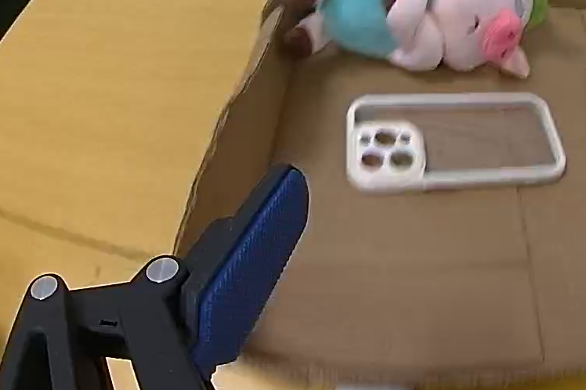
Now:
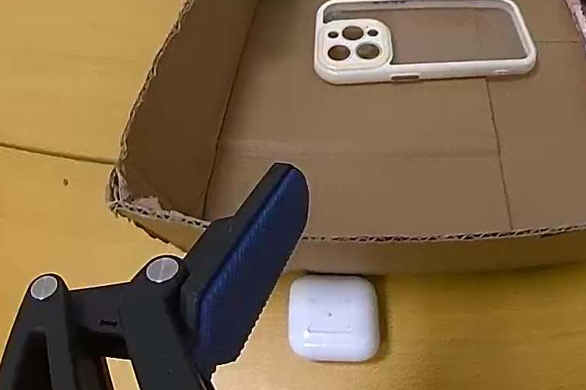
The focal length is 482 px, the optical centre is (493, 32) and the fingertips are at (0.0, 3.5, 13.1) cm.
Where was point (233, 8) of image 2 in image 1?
[262, 103]
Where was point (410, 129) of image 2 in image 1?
[444, 242]
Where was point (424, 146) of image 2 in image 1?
[457, 260]
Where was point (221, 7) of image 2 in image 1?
[251, 114]
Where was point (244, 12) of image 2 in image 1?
[272, 104]
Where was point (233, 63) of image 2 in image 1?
[264, 160]
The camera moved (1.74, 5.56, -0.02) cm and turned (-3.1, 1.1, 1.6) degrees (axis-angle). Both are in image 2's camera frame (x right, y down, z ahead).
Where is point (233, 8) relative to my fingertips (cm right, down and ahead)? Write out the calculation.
In image 1: (262, 103)
Lens distortion: too large to triangulate
Estimated depth ≈ 28.4 cm
Right of the camera ≈ -17.0 cm
Down from the camera ≈ -1.6 cm
From the fingertips = (right, down, depth) - fingertips = (-17.0, -1.6, 28.4) - (0.0, 3.5, 13.1) = (-17.0, -5.1, 15.3) cm
Between the fingers? no
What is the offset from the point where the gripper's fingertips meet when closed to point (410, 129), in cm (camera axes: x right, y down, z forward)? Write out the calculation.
In image 1: (444, 242)
Lens distortion: too large to triangulate
Estimated depth ≈ 28.0 cm
Right of the camera ≈ -4.9 cm
Down from the camera ≈ 5.8 cm
From the fingertips = (right, down, depth) - fingertips = (-4.9, 5.8, 28.0) - (0.0, 3.5, 13.1) = (-4.9, 2.3, 14.9) cm
Between the fingers? no
